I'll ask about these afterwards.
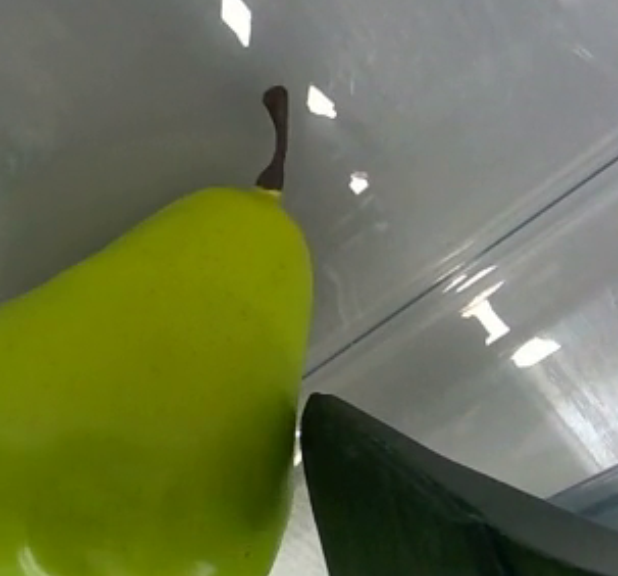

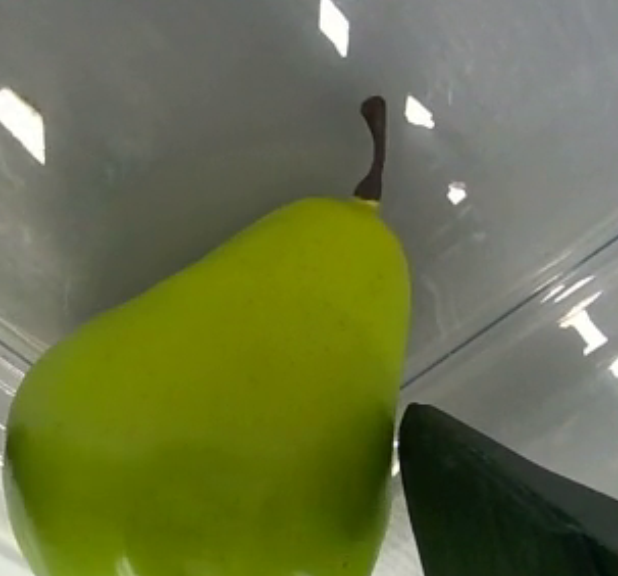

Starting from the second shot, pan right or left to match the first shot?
right
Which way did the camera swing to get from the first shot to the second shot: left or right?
left
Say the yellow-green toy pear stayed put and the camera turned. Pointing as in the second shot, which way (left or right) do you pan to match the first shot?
right
